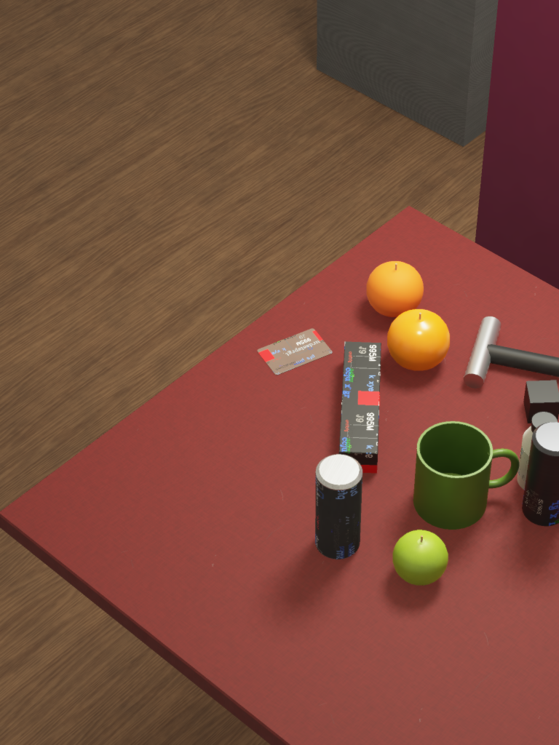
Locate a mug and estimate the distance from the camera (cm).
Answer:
[456, 458], 204.0 cm

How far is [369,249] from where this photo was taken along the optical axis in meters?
2.357

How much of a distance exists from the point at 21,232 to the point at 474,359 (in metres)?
1.689

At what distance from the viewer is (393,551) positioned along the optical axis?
1.937 metres

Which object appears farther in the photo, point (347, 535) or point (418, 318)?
point (418, 318)

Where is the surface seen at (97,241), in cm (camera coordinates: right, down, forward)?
(-39.1, -28.0, 359.9)

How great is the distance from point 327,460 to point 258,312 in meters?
1.554

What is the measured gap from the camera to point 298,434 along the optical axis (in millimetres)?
2113

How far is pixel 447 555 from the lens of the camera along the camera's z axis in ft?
6.328

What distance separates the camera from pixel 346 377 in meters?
2.130

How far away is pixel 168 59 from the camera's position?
13.337 ft

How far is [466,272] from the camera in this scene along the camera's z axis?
2.322 metres

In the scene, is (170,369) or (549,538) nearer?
(549,538)

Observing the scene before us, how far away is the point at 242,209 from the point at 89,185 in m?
0.351

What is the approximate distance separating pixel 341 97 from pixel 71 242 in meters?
0.781

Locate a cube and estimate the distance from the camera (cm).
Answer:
[541, 398], 210.0 cm

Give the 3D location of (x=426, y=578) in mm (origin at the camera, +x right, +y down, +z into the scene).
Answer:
(168, 235, 1915)

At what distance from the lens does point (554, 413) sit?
6.925 ft

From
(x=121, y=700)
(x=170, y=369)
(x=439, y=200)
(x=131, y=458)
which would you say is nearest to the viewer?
(x=131, y=458)
